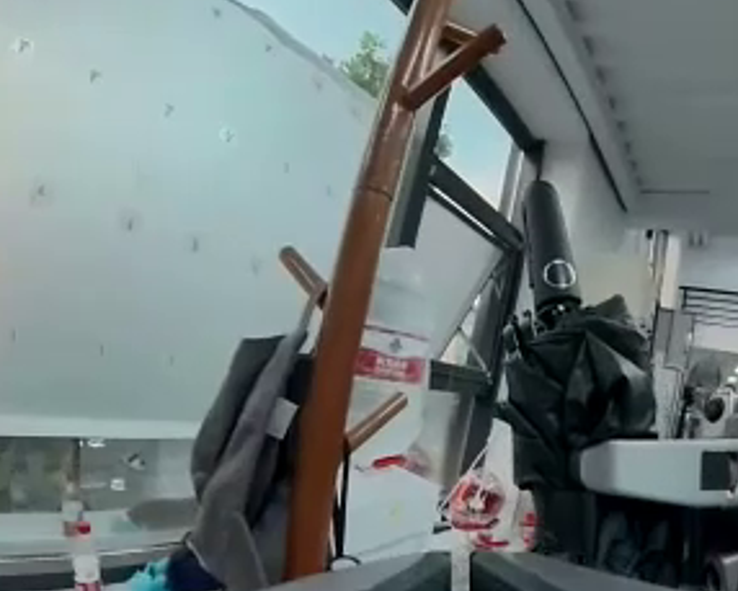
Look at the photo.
(1) More than 100cm between the camera and point <682, 225>? Format: JSON
Solution: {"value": true}
(2) What's the camera's distance to the rack seen at <367, 233>? Use centimetres. Format: JSON
Solution: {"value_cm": 28.6}
(3) What's the camera depth reading for point <336, 32>? Use centimetres. Format: JSON
Solution: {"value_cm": 128.9}
(4) Let me know whether point <174, 148> is farther from the camera than 50cm. Format: JSON
Solution: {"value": true}
(5) Which is nearest the camera out of point <682, 323> and point <169, 50>? Format: JSON
Solution: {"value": "point <169, 50>"}
(6) Point <393, 83> closer than 10cm to the lens? Format: JSON
Solution: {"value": false}
